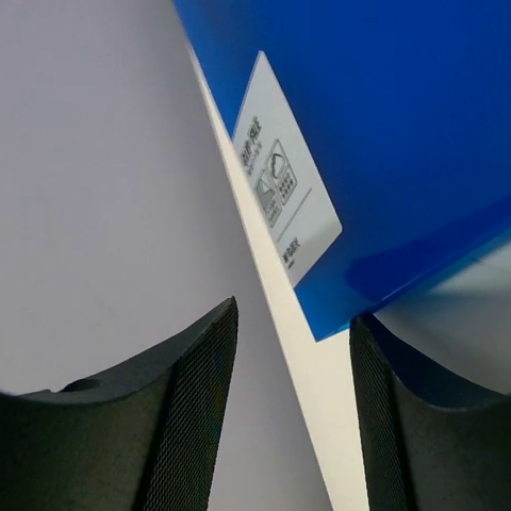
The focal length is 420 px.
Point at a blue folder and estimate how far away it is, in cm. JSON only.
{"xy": [452, 117], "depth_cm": 9.2}
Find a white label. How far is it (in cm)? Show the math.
Pixel: (284, 180)
Edges: (247, 90), (318, 259)
Size in the image = √((318 − 247)² + (259 − 90)²) = 183 px
Real size ≈ 7.7 cm
Distance = focal length × real size ÷ size in the image = 420 × 7.7 ÷ 183 = 17.7 cm
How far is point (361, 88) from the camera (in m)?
0.115
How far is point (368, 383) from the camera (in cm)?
9.9
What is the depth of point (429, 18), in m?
0.090
